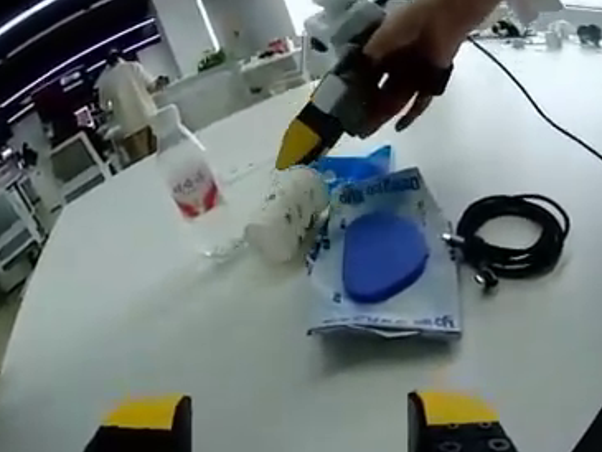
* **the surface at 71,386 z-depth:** 273 millimeters
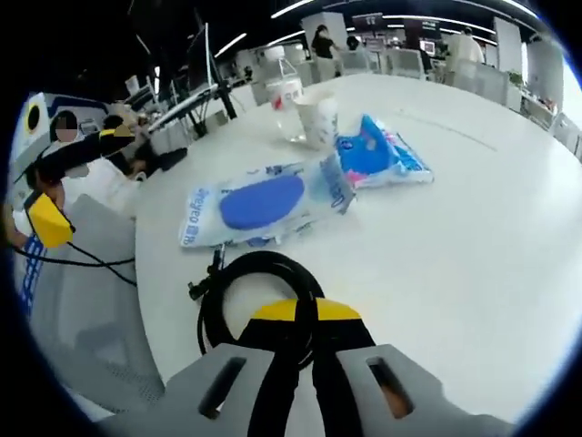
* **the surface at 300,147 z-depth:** 317 millimeters
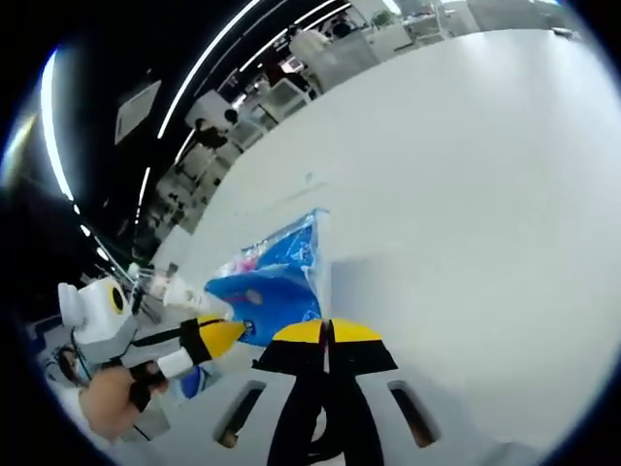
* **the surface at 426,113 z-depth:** 247 millimeters
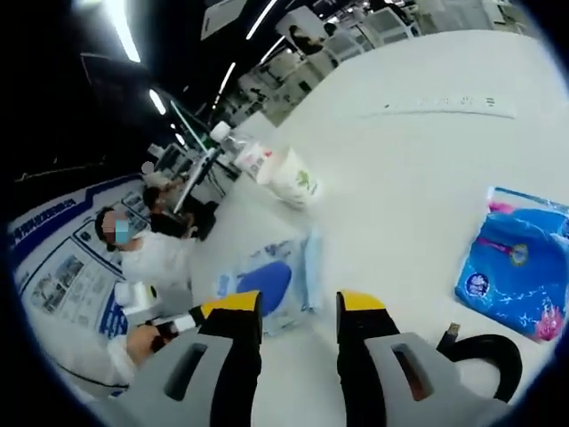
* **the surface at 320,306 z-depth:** 171 millimeters
